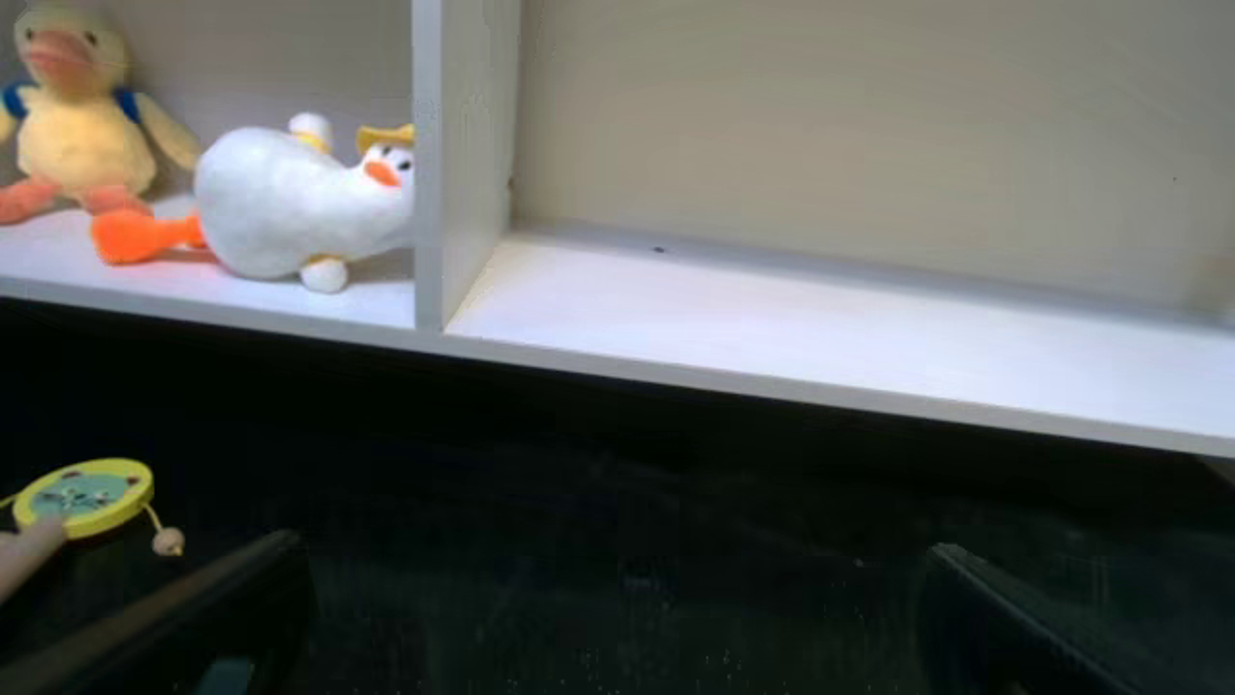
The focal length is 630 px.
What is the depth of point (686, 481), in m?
0.369
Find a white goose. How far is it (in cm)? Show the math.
Location: (300, 203)
Edge pixels: (246, 277), (264, 129)
Size in the image = √((264 − 246)² + (277 − 129)²) = 149 px
Actual size ≈ 7.5 cm
Depth = focal length × actual size / size in the image = 630 × 7.5 / 149 = 31.7 cm
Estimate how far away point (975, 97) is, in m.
0.435
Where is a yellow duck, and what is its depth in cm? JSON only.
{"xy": [78, 107], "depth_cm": 36.6}
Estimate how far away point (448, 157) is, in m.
0.284
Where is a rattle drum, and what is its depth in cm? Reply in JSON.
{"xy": [82, 497], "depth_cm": 28.9}
